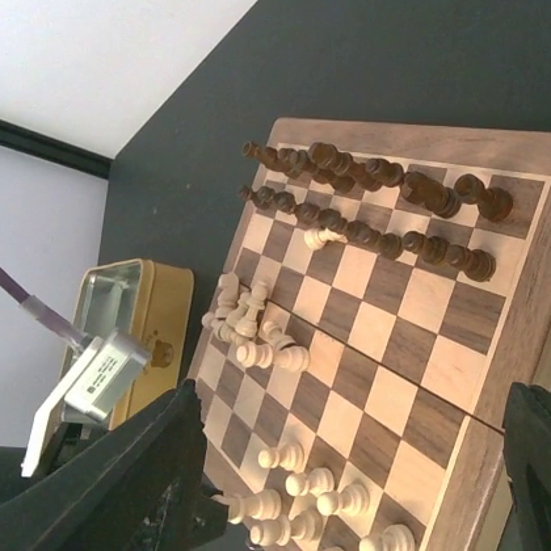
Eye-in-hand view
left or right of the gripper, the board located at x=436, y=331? Right
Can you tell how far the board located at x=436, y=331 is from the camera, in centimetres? Roughly 27.1 centimetres
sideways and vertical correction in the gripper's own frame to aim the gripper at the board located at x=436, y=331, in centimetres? 4.6 centimetres to the right, 9.1 centimetres down
